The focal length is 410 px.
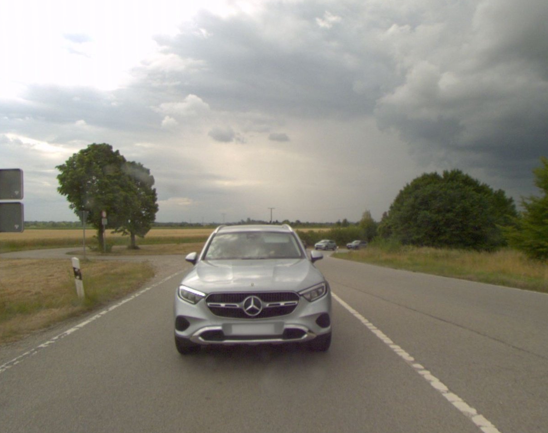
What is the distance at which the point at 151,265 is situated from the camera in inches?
825

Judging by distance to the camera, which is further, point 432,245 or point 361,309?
point 432,245

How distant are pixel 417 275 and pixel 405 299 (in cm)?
769

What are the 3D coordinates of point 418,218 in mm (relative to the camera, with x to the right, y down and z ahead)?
(11989, 168, 33989)

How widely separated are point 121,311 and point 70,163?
2542cm

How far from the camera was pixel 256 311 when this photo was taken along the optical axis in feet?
14.2

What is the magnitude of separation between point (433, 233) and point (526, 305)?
25.4 meters

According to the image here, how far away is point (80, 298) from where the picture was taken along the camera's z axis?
854 centimetres

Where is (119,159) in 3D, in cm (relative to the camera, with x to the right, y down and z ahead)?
(-1200, -434, 3265)

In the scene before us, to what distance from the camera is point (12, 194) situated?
8064 millimetres

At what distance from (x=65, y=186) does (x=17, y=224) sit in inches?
954

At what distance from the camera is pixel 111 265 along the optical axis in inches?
807

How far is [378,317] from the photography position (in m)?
7.74

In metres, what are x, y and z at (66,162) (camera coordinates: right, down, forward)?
(-15.09, -3.89, 30.58)

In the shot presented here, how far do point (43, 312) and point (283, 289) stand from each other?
6038 millimetres

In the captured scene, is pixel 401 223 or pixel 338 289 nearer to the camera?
pixel 338 289

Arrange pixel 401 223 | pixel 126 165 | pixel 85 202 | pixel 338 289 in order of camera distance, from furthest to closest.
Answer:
1. pixel 401 223
2. pixel 126 165
3. pixel 85 202
4. pixel 338 289

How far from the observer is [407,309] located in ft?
28.2

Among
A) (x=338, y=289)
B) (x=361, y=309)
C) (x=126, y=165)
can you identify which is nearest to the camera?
(x=361, y=309)

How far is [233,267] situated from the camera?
6.30 m

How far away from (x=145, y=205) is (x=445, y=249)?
2563 centimetres

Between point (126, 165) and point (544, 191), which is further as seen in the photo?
point (126, 165)

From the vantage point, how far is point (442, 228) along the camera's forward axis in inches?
1306
